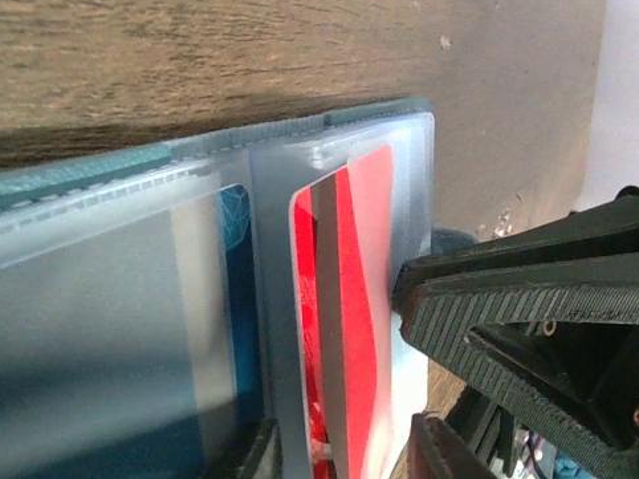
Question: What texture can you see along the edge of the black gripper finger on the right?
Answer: Fine parallel ridges

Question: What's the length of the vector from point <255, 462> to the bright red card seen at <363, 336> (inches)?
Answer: 2 inches.

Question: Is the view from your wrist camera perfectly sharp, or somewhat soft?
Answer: Somewhat soft and grainy

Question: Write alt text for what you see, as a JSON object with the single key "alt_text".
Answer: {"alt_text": "Black gripper fingers beside a blue holder with clear plastic pockets, one containing a red card, on a brown wood-look surface."}

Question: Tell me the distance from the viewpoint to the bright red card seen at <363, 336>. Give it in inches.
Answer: 4 inches.

